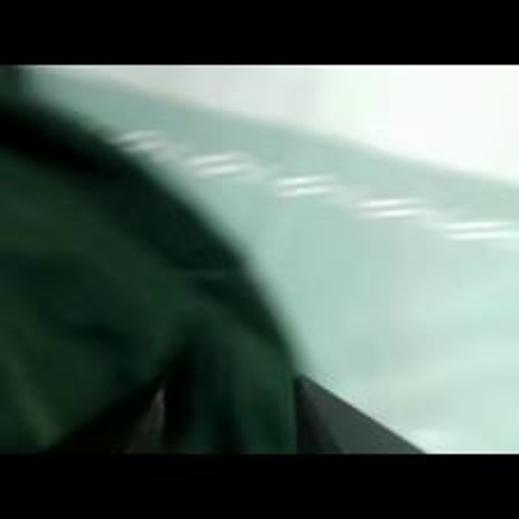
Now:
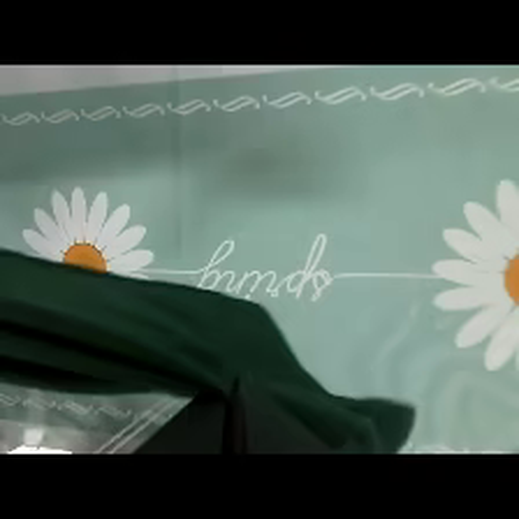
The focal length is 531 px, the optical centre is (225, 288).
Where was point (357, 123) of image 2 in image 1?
out of view
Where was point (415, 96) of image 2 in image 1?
out of view
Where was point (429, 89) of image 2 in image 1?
out of view
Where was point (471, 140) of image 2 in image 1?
out of view
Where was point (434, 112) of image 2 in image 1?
out of view
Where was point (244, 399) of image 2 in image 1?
on the gripper
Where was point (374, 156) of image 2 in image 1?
out of view
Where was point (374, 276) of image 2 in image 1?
out of view
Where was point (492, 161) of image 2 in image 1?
out of view
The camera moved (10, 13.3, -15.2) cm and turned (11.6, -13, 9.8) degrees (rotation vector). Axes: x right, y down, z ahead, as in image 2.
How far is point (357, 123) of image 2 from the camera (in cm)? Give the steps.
Match in image 1: out of view, so can't triangulate
Depth by eye ≈ 34.6 cm
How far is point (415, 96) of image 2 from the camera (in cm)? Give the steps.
Match in image 1: out of view, so can't triangulate
Depth by eye ≈ 33.3 cm
